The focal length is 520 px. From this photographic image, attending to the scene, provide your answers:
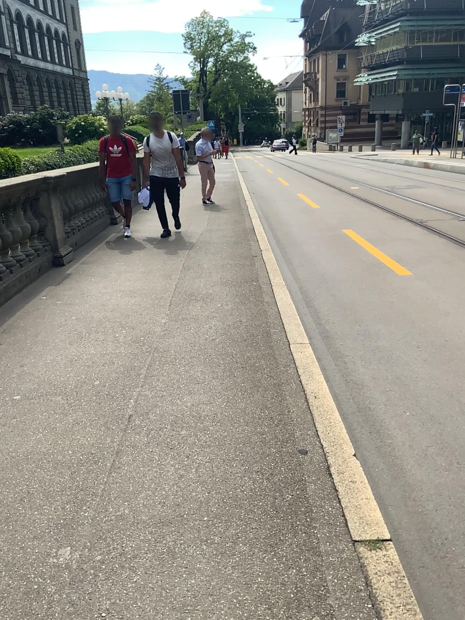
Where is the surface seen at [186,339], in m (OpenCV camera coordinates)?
(-0.34, 0.27, 3.84)

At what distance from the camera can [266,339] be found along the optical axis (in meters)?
3.87

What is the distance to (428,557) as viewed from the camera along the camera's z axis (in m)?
1.95

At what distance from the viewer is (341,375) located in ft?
11.4

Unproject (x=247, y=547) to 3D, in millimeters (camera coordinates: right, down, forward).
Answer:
(57, 897, 1893)

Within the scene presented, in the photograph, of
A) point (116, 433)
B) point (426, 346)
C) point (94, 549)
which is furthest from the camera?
point (426, 346)

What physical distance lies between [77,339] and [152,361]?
0.73 meters

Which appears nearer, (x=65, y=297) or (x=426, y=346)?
(x=426, y=346)

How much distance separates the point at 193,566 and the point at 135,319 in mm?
2634

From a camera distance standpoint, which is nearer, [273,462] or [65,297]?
[273,462]

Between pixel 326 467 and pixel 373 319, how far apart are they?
7.48 feet

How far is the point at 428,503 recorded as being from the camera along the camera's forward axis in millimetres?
2232

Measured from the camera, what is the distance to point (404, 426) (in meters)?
2.82

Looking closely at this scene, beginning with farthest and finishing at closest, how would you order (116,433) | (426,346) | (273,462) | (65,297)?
(65,297) → (426,346) → (116,433) → (273,462)

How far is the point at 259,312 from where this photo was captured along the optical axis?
4477 mm

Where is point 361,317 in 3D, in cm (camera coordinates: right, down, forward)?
(113, 12, 448)

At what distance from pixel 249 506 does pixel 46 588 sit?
31.6 inches

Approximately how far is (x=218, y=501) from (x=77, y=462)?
0.71 meters

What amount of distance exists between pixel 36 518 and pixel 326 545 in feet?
3.74

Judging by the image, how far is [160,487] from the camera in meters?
2.23

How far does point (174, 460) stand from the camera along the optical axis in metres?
2.42

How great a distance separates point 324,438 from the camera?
8.43 ft
